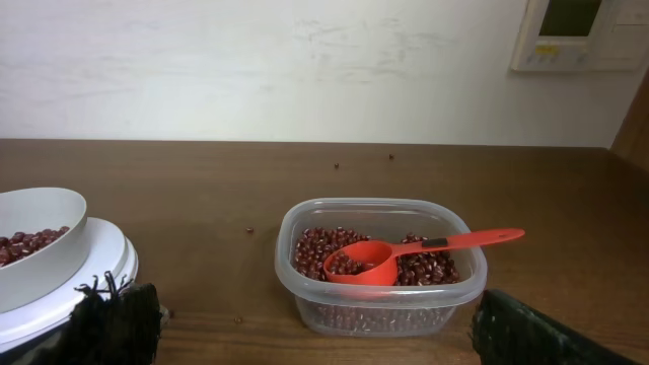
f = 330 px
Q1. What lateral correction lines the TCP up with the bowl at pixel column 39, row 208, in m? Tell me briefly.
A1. 0.264 m to the left, approximately.

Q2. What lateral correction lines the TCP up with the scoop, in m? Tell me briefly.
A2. 0.046 m to the right, approximately.

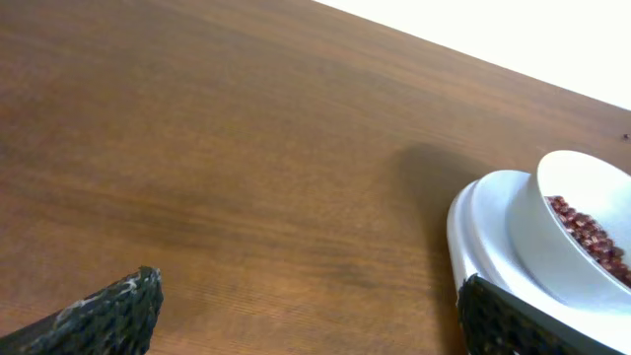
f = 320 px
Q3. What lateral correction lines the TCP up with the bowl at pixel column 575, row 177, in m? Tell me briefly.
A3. 0.208 m to the right, approximately.

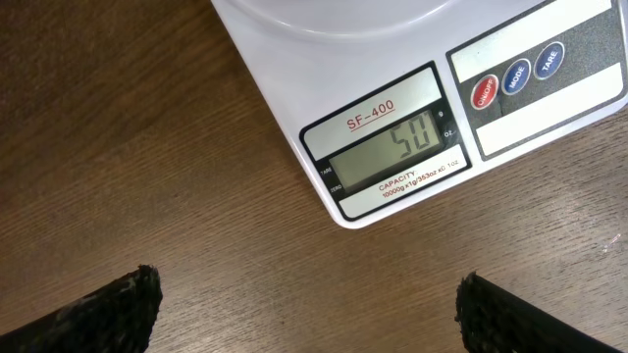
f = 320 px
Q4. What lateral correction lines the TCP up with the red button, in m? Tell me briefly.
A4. 0.078 m to the right, approximately.

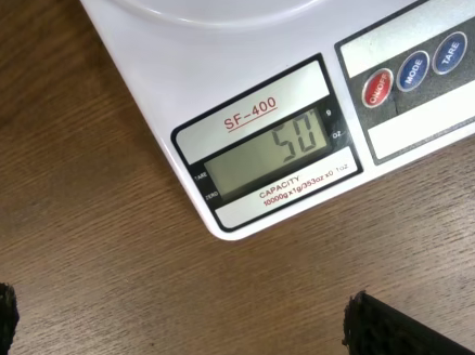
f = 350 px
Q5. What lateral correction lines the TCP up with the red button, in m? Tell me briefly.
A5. 0.079 m to the right, approximately.

